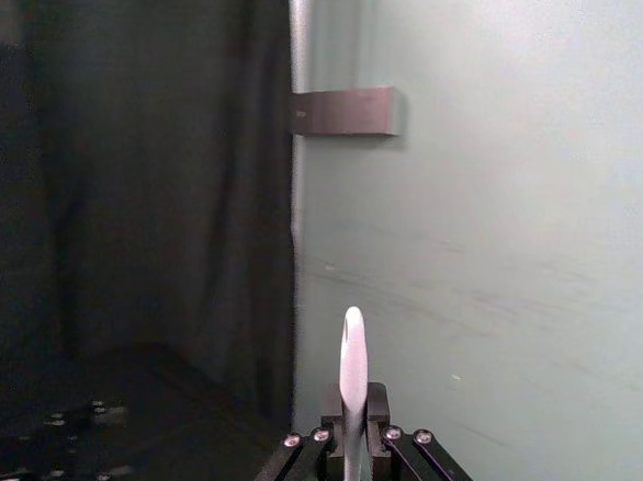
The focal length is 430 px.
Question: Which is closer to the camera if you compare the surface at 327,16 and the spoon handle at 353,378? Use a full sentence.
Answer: When the surface at 327,16 and the spoon handle at 353,378 are compared by distance to the camera, the closer is the spoon handle at 353,378.

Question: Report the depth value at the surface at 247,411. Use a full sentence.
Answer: In camera coordinates, the surface at 247,411 has a depth of 73.4 centimetres.

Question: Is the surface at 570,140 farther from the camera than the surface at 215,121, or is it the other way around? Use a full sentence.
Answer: Comparing how far the surface at 570,140 and the surface at 215,121 are from the camera, the farther is the surface at 215,121.

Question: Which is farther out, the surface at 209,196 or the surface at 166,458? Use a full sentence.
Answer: Of the surface at 209,196 and the surface at 166,458, the camera is farther from the surface at 209,196.

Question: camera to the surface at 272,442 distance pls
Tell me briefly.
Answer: The surface at 272,442 is at a depth of 65.5 centimetres.

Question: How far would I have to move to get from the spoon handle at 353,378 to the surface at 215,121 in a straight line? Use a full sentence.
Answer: distance from the spoon handle at 353,378 to the surface at 215,121 is roughly 86.6 centimetres

